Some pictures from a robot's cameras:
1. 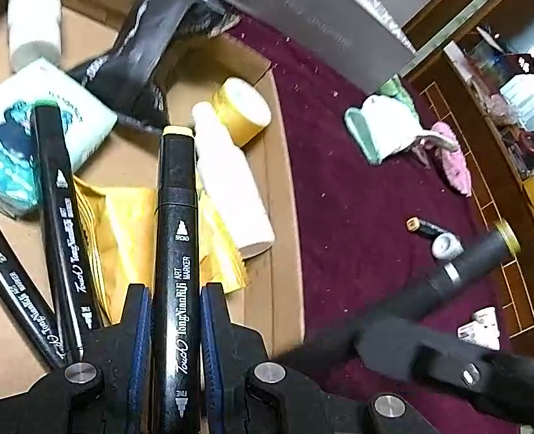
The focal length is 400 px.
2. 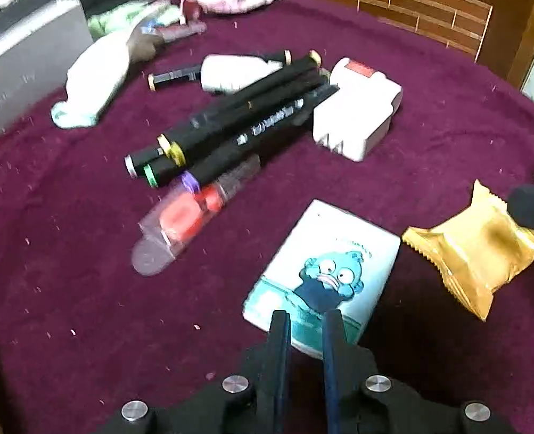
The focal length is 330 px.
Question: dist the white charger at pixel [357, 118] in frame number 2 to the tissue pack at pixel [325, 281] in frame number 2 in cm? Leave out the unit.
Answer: 12.5

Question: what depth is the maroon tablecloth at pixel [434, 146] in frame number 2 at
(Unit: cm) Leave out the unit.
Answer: 22.9

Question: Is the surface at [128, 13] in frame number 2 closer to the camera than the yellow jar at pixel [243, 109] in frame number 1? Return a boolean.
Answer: false

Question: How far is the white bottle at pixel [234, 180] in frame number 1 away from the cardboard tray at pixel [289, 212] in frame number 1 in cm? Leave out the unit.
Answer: 3.6

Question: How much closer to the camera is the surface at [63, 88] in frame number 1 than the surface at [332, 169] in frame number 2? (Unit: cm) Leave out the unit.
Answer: 5.7

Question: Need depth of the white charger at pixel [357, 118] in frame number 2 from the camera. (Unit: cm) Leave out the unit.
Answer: 21.6

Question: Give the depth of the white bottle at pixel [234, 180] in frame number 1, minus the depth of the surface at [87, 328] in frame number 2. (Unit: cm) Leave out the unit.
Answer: 4.6

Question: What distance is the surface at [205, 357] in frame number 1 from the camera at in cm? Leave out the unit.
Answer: 9.6

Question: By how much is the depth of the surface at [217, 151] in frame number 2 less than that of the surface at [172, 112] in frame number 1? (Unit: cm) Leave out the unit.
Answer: 4.4

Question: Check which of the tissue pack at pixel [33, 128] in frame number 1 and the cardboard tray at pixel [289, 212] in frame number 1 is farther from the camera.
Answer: cardboard tray

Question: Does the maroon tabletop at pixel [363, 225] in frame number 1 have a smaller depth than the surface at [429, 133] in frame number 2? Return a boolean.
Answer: false

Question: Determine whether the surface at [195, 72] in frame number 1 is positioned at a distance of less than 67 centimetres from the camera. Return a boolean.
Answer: true

